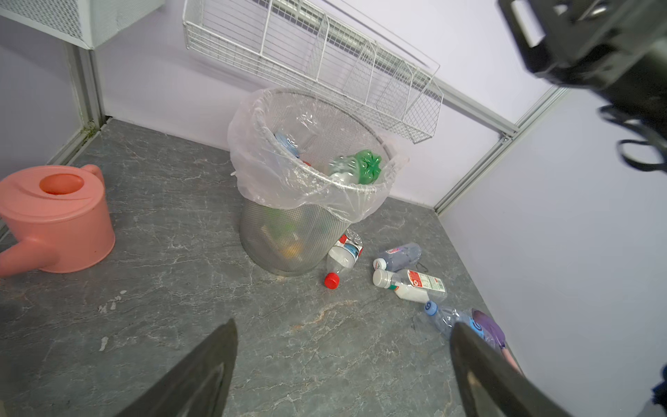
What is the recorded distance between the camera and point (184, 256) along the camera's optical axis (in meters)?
0.445

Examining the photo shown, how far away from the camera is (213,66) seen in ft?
1.828

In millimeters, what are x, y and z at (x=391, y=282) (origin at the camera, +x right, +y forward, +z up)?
(135, 585, -180)

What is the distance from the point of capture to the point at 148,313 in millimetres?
367

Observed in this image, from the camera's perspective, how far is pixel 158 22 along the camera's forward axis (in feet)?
1.598

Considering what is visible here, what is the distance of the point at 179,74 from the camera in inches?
21.85

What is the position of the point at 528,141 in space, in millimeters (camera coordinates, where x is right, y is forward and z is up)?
(668, 823, 210)

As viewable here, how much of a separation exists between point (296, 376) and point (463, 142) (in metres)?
0.855

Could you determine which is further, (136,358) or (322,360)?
(322,360)

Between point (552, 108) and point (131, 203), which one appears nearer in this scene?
point (131, 203)

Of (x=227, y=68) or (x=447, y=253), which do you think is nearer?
(x=227, y=68)

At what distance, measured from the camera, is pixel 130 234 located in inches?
16.79

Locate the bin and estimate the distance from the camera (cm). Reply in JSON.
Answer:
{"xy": [310, 188], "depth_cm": 31.0}

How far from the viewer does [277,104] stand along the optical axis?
0.431 meters

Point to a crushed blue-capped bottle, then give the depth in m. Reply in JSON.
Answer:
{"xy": [447, 317], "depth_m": 0.587}

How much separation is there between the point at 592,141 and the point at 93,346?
3.868 ft

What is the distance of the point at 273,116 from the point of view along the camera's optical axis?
434mm

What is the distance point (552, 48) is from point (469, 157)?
84.3cm

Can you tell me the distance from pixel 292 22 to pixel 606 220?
3.037 ft
